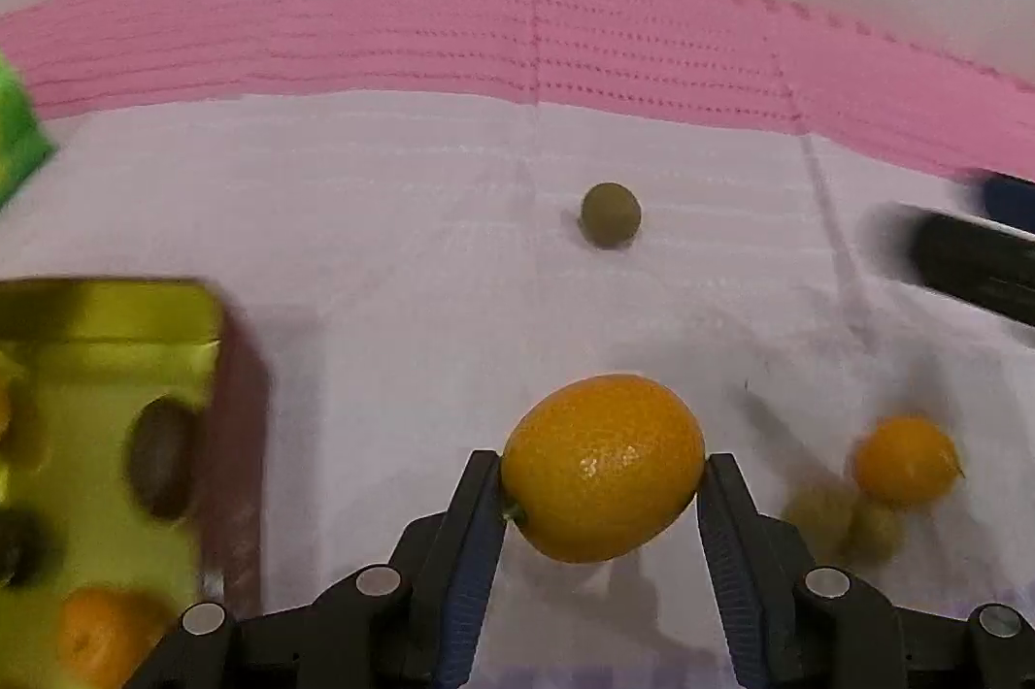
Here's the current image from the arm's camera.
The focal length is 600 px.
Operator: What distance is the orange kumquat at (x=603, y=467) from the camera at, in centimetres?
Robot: Somewhere near 10.3 cm.
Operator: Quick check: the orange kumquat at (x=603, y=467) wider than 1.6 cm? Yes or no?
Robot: yes
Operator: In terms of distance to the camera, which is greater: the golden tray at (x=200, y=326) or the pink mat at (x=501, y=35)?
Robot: My answer is the pink mat.
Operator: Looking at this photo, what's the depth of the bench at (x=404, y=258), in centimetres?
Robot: 22.5 cm, roughly.
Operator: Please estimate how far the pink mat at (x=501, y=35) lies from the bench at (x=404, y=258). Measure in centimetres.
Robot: The distance is about 15.5 cm.
